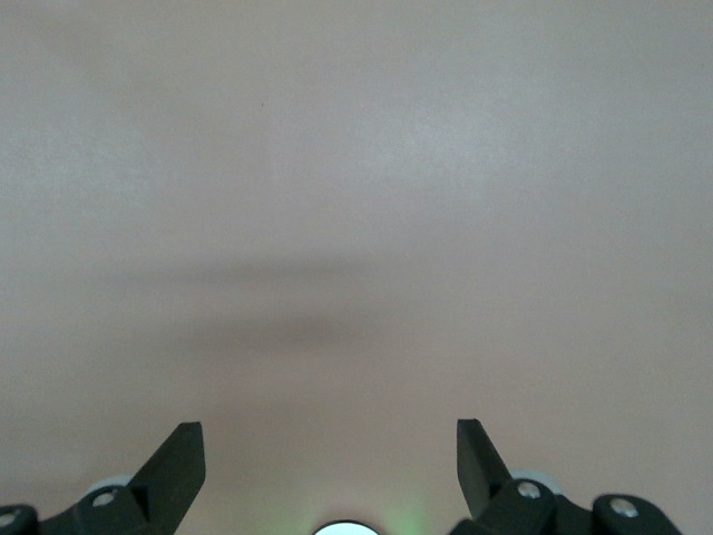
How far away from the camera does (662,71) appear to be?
58.2 cm

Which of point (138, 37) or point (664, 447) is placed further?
point (664, 447)

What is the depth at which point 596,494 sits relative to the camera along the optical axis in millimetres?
708

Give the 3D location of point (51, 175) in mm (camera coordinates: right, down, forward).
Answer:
(-457, -139, 634)

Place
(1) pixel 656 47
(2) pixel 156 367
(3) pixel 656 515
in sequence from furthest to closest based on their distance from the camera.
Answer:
1. (2) pixel 156 367
2. (1) pixel 656 47
3. (3) pixel 656 515

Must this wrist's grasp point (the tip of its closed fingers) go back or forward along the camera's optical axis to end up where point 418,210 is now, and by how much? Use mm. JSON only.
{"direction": "forward", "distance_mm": 465}

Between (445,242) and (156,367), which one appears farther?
(156,367)

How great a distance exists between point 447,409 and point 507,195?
0.345m

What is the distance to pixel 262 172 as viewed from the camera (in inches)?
24.57

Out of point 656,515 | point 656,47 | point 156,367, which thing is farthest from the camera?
point 156,367

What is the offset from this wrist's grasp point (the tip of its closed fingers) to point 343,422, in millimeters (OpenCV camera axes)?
(-15, 189, 533)

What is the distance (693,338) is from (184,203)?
79.5 centimetres

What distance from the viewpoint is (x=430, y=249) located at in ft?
2.100

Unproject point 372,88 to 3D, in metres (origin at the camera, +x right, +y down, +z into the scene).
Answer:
(0.018, -0.251, 0.597)

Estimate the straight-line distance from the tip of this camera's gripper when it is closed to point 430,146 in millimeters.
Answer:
516

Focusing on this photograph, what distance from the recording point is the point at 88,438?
715 millimetres

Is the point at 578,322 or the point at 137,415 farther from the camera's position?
the point at 137,415

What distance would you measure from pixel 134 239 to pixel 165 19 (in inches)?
12.33

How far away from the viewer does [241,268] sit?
2.144 feet

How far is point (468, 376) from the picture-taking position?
2.216 feet

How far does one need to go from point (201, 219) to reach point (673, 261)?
702 mm

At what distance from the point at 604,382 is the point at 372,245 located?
0.423 meters

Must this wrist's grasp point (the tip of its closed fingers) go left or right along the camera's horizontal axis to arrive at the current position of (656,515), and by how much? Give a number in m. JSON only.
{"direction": "right", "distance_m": 0.076}

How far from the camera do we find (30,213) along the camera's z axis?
64.7 cm

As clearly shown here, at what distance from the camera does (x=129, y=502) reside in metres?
0.106

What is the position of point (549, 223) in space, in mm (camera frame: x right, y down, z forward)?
(278, -67, 627)

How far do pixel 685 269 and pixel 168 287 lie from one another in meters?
0.777
